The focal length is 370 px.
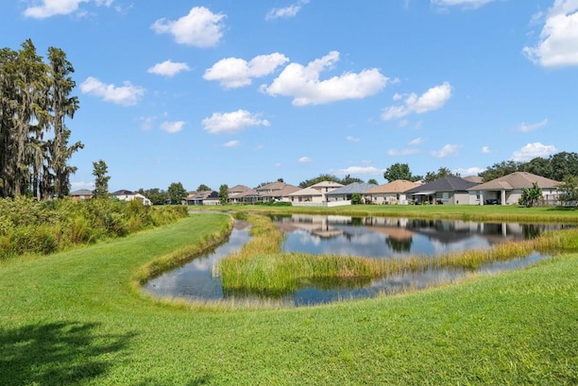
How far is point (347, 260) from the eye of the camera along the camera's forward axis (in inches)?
662

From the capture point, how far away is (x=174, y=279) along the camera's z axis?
16.2 m

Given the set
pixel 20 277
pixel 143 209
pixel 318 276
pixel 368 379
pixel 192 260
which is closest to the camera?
pixel 368 379

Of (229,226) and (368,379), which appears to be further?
(229,226)

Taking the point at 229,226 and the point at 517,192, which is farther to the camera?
the point at 517,192

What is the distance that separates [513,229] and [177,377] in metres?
33.9

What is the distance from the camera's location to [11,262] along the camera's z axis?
1454 centimetres

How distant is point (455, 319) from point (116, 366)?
5593mm

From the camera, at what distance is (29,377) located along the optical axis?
5.16 m

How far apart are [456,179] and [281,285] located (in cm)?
6112

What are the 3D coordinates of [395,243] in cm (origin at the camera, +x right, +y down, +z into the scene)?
(761, 360, 2665)

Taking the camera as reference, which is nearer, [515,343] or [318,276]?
[515,343]

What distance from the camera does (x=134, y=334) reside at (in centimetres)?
700

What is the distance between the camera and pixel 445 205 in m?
57.5

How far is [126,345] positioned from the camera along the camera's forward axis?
20.9 ft

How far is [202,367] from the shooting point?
5458mm

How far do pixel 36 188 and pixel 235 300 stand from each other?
1051 inches

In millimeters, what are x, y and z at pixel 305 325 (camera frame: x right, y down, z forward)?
(316, 2526, 7091)

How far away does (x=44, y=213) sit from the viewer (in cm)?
2057

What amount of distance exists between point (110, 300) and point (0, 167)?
24269 mm

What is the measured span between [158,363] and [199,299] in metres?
7.23

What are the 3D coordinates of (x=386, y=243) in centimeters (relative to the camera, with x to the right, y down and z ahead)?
(688, 360, 2616)

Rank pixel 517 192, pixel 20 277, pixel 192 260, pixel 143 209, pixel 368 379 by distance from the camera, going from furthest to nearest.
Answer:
pixel 517 192 > pixel 143 209 > pixel 192 260 > pixel 20 277 > pixel 368 379
